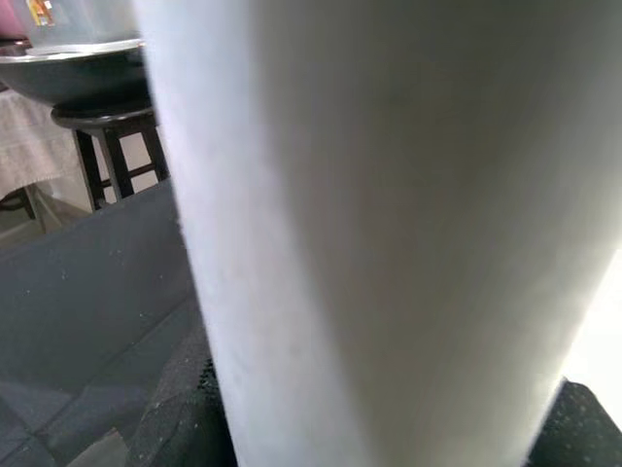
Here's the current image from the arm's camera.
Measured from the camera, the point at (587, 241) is 4.9 centimeters away.
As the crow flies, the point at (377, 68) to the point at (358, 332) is 3.2 centimeters.
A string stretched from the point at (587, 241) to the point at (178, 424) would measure 6.4 centimeters.
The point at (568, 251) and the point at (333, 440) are 4.3 centimeters apart.
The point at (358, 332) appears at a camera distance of 5.2 centimeters.
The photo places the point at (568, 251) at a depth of 4.9 centimeters.
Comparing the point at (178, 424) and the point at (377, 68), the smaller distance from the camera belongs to the point at (377, 68).
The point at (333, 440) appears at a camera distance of 6.0 centimeters.
